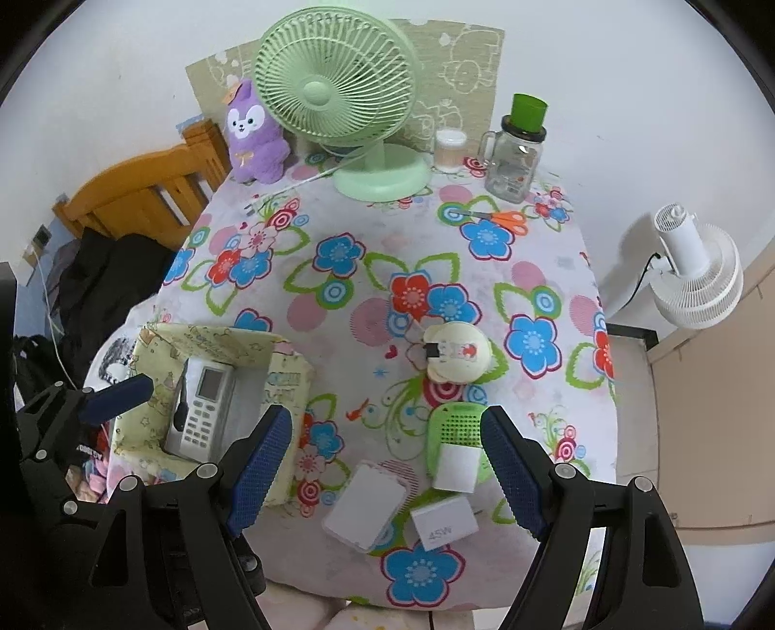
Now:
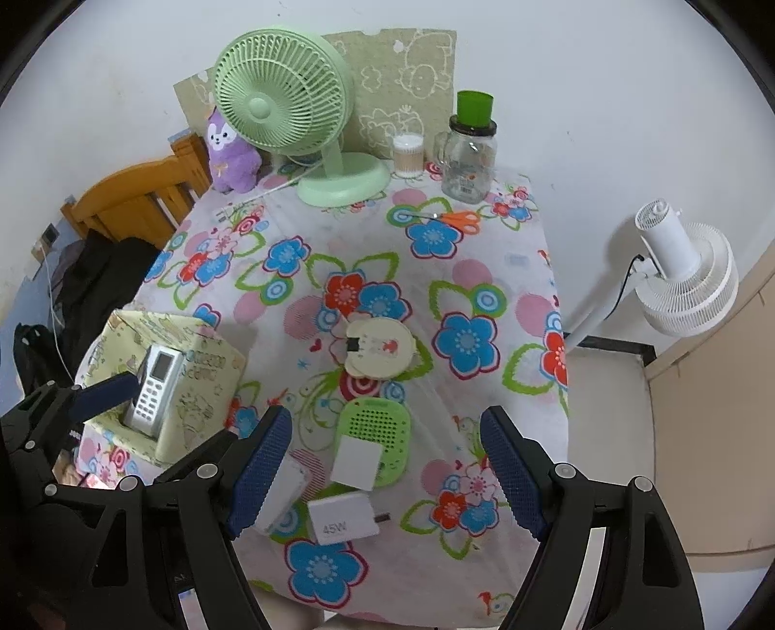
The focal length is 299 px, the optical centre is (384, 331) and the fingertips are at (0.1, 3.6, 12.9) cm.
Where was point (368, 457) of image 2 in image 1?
[470, 461]
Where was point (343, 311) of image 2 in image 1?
[414, 315]
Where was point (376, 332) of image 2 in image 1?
[454, 337]
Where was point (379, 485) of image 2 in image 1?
[473, 485]
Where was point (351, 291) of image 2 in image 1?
[419, 294]
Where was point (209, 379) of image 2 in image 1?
[290, 400]
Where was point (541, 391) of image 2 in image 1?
[596, 385]
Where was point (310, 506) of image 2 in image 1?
[415, 516]
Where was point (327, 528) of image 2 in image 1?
[433, 534]
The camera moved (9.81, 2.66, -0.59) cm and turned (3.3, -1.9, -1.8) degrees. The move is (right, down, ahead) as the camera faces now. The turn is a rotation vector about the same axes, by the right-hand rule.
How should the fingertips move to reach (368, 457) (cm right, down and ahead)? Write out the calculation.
In image 1: (470, 461)
Lens distortion: too large to triangulate
Estimated depth ≈ 24.8 cm
Right of the camera ≈ -1.4 cm
Down from the camera ≈ 11.1 cm
From the fingertips = (right, down, depth) − fingertips = (-1.4, 11.1, 24.8) − (0.1, 3.6, 12.9) = (-1.5, 7.5, 11.9) cm
If I closed now, would that point be between the fingertips? no
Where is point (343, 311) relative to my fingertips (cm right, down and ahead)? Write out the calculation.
In image 1: (414, 315)
Lens distortion: small
With the camera's turn undone = (414, 315) rotated by (-3.3, 1.9, 1.8) degrees = (424, 333)
Shift in x = 424 − 343 = 81 px
Pixels from centre = 424 − 384 = 40 px
Depth = (focal length × move right − pixels from centre × move ahead) / shift = (299 × 9.81 − 40 × (-0.59)) / 81 = (2933.19 − (-23.6)) / 81 = 2956.79 / 81 = 36.5 cm
Right of the camera = (x − centre x) × depth / focal length = (343 − 384) × 36.5 / 299 = -5.0 cm
Down from the camera = (y − centre y) × depth / focal length = (311 − 331) × 36.5 / 299 = -2.4 cm
From the fingertips = (right, down, depth) − fingertips = (-5.0, -2.4, 36.5) − (0.1, 3.6, 12.9) = (-5.1, -6.0, 23.6) cm
If I closed now, would that point be between the fingertips? no
